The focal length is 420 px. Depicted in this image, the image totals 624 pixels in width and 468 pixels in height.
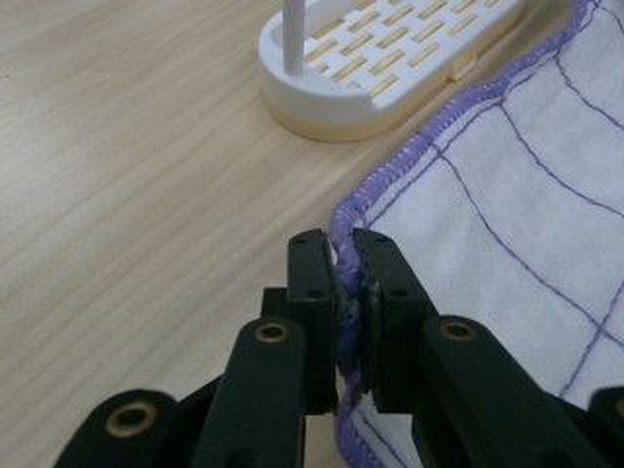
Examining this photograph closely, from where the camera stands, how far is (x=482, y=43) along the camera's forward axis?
20.8 cm

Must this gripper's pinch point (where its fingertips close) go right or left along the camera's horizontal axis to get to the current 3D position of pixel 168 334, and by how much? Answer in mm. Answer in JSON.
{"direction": "left", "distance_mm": 55}

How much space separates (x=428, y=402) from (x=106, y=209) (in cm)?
14.0

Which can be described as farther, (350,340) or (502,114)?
(502,114)

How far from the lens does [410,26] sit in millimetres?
203

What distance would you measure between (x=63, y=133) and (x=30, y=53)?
6.3 centimetres

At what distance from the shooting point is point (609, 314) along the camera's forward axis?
13.4 centimetres

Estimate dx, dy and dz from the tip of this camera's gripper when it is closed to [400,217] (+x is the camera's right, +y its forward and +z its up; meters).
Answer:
(0.026, 0.047, 0.014)

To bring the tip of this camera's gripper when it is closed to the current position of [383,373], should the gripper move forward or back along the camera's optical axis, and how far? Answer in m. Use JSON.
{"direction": "back", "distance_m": 0.035}

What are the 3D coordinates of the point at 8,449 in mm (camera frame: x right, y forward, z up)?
(-88, 120, -63)

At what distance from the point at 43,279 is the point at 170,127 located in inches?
3.17

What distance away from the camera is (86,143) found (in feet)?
0.590

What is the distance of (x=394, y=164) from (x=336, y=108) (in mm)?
32

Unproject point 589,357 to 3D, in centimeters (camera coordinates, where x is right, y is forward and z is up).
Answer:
(8.2, 12.5, -3.7)

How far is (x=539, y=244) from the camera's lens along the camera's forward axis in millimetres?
156

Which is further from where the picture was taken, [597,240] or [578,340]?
[597,240]

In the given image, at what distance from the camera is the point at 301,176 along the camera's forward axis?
17.2 centimetres

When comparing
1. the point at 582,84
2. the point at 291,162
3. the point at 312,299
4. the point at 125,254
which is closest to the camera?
the point at 312,299

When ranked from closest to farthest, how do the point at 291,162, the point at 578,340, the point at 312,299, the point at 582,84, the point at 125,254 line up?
1. the point at 312,299
2. the point at 578,340
3. the point at 125,254
4. the point at 291,162
5. the point at 582,84

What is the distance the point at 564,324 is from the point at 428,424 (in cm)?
8.3

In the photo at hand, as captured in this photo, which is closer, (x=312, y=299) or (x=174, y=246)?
(x=312, y=299)

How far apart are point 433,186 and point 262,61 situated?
0.085 meters

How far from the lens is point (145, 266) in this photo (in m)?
0.151

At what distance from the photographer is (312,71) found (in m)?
0.166

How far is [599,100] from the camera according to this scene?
0.642ft

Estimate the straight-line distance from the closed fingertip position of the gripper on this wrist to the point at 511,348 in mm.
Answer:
59

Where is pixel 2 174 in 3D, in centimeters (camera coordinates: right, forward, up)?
(-12.7, 17.0, 2.4)
